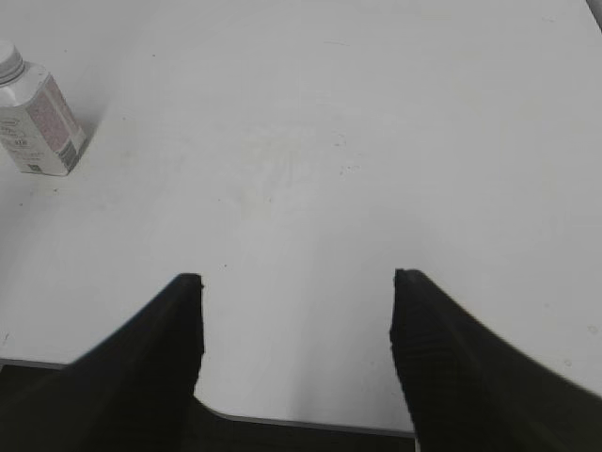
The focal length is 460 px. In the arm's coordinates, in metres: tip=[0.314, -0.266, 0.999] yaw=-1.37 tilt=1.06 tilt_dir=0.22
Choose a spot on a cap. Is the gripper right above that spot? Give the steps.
Cap: at (8, 62)
Spot straight below the gripper: (305, 448)
Gap right in the image ≈ -0.224 m
Gap up in the image ≈ 0.258 m
Image right, in the arm's axes = (cos(yaw), sin(yaw)) = (cos(-1.37), sin(-1.37)) = (0.199, -0.980)
Image up, in the arm's axes = (-sin(yaw), cos(yaw)) = (0.980, 0.199)
Move = gap right × image right + gap up × image up = -0.224 × (0.199, -0.980) + 0.258 × (0.980, 0.199) = (0.208, 0.271) m
Target = tip + move = (0.314, -0.266) + (0.208, 0.271) = (0.522, 0.005) m
Length of the move = √(0.208² + 0.271²) = 0.342 m
Lined up (within 0.02 m)? 0.342 ≥ 0.02, so no
